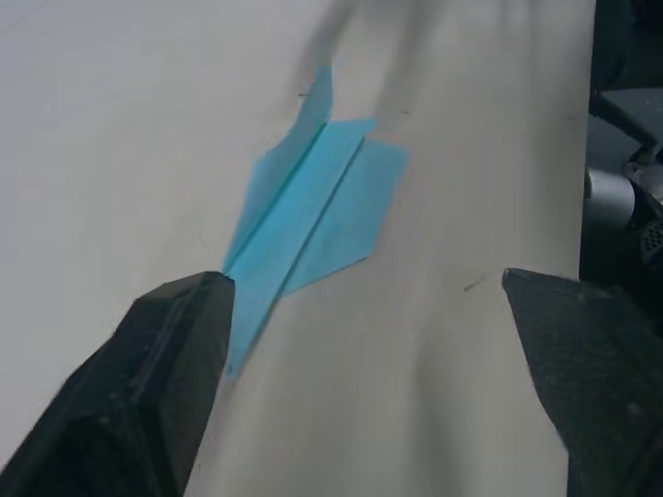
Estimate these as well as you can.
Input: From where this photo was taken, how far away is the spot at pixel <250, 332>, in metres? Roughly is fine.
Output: 0.17 m
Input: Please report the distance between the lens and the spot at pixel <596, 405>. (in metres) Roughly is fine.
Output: 0.06 m
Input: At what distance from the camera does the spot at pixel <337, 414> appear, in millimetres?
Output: 155 mm
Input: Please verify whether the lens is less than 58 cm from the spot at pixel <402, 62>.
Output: yes
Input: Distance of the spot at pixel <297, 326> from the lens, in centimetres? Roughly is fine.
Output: 18 cm
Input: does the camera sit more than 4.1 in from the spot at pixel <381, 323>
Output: yes
